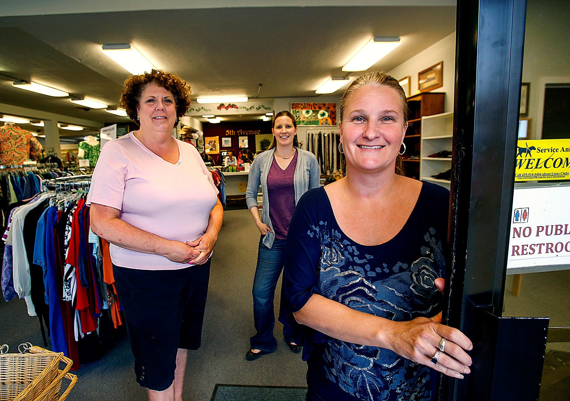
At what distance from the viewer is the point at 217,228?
1.65 meters

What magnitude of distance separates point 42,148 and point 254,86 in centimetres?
463

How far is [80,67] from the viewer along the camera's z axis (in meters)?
5.33

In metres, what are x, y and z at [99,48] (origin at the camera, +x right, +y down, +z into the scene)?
(-2.68, -2.21, 4.28)

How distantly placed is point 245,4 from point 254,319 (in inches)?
127

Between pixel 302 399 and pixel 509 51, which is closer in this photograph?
pixel 509 51

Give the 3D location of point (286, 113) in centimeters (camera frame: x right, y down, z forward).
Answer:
(1, -70, 237)

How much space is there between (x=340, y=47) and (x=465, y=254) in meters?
5.01

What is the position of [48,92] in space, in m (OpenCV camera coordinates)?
(-5.40, -2.48, 6.74)

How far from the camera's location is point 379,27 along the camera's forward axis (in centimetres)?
397

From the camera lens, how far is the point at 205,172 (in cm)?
168

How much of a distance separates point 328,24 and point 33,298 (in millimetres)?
4140

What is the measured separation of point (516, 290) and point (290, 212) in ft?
5.72

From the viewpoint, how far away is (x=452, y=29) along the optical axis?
423 cm

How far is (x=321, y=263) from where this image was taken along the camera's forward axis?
90 cm

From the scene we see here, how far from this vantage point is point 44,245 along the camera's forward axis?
201cm

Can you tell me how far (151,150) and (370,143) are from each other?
3.44 ft

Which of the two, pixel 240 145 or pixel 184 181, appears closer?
pixel 184 181

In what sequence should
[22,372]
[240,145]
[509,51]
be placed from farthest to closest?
1. [240,145]
2. [22,372]
3. [509,51]

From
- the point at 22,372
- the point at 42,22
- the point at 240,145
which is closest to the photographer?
the point at 22,372

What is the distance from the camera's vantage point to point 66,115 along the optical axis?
10973 millimetres

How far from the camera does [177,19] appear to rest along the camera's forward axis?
138 inches
